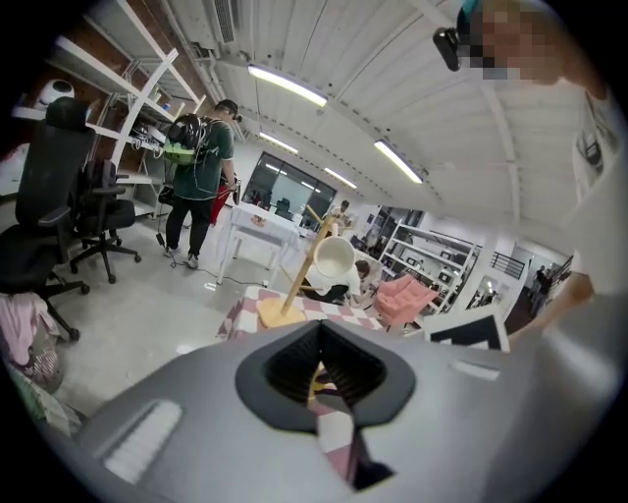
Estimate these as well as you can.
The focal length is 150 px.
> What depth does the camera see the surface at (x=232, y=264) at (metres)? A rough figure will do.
Roughly 1.77 m
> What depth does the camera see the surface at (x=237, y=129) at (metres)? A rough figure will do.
Roughly 3.24 m
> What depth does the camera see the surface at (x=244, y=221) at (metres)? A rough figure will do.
Roughly 1.16 m
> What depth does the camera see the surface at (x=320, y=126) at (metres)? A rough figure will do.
Roughly 2.64 m
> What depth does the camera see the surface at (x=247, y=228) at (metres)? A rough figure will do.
Roughly 1.29 m
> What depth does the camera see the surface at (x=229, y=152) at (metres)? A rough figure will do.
Roughly 1.03 m
